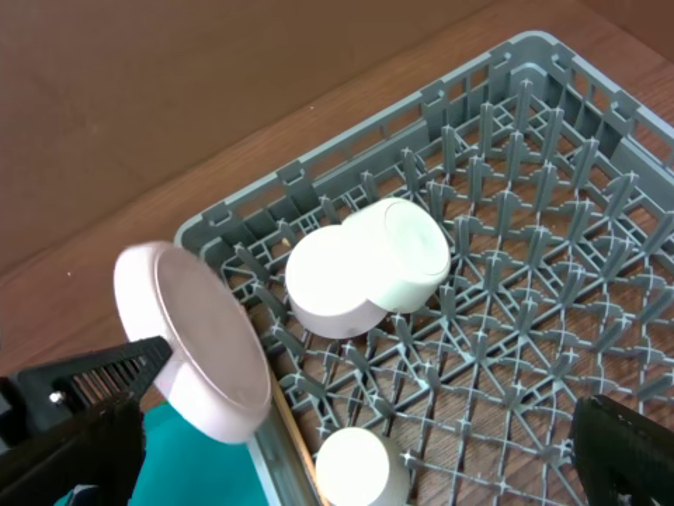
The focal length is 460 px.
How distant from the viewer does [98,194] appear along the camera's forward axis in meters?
0.67

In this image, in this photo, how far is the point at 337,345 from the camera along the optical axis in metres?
0.50

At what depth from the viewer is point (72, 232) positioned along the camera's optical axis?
27.35 inches

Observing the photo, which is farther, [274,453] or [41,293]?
[41,293]

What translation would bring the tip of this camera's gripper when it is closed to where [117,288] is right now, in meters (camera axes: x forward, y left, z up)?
(0.220, 0.153, 0.010)

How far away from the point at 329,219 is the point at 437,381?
0.22m

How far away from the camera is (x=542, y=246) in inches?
18.00

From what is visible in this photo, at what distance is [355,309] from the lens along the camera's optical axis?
433 millimetres

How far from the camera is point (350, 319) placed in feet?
1.44

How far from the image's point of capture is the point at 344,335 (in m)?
0.45

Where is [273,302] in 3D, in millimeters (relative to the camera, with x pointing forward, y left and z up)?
(517, 71, -56)

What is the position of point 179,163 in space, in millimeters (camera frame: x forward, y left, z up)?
(684, 233, 132)

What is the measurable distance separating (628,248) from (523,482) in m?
0.24

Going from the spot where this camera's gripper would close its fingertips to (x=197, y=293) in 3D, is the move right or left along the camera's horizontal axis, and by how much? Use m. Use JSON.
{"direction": "left", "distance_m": 0.115}

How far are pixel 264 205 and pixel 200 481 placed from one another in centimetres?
30.4

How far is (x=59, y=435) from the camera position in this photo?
0.242ft

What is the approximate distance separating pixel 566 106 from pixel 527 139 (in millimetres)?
58

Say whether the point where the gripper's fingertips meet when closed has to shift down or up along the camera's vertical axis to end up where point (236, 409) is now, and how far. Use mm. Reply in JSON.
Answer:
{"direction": "down", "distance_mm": 72}

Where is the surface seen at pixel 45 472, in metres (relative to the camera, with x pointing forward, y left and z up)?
(0.068, 0.042, -0.032)

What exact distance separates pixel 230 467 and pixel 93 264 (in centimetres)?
36.0

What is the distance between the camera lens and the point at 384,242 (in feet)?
1.39

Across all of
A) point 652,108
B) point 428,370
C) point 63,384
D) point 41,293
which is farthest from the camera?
point 41,293

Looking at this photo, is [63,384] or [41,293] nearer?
[63,384]

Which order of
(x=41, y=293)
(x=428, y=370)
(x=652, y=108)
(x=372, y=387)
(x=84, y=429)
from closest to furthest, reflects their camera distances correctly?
(x=84, y=429), (x=428, y=370), (x=372, y=387), (x=652, y=108), (x=41, y=293)

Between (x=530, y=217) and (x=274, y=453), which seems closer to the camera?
(x=274, y=453)

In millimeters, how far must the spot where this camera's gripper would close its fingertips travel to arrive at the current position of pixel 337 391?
401

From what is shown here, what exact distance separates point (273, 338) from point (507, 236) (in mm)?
289
